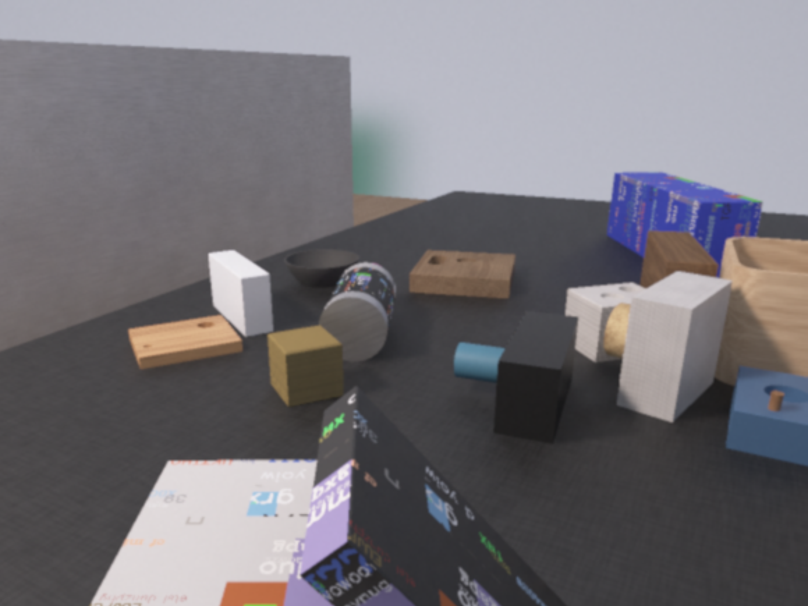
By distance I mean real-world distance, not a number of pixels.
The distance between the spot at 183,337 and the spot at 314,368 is 161 millimetres.
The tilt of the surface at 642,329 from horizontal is 90 deg.
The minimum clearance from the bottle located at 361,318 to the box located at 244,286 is 55 millimetres.
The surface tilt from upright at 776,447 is 0 deg.
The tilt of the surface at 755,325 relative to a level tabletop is 90 deg.
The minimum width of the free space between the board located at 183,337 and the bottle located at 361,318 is 71 millimetres.
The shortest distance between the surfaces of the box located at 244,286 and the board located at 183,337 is 9 millimetres.
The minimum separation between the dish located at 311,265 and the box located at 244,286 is 69 millimetres.
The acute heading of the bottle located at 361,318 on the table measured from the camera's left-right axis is 87 deg.
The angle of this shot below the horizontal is 18 deg.
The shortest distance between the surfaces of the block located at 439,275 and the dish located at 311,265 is 63 millimetres.
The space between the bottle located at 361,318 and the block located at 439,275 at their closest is 49 millimetres.
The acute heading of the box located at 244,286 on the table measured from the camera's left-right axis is 59 deg.
